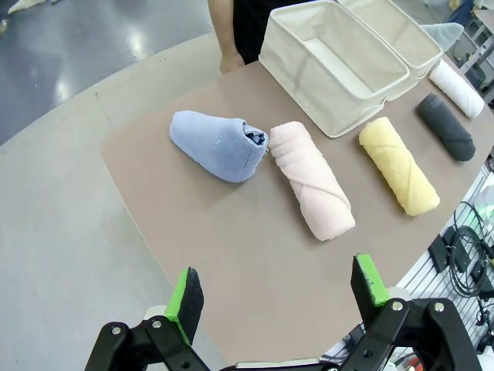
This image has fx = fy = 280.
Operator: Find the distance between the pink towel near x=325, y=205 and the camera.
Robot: Looks like 45.5cm.
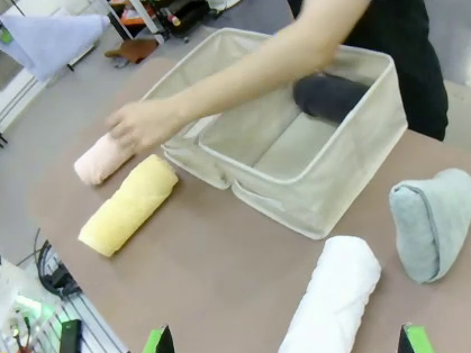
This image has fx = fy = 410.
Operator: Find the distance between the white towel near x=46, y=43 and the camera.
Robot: Looks like 65.1cm.
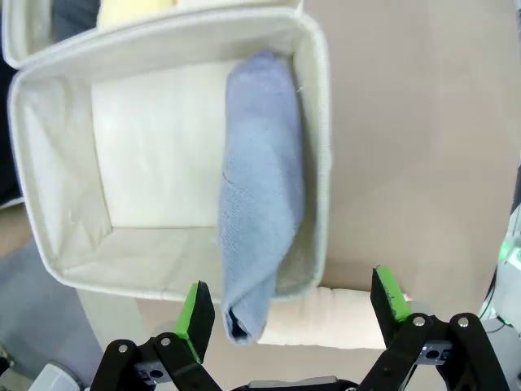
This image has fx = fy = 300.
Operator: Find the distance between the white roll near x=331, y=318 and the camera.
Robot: Looks like 33.0cm.
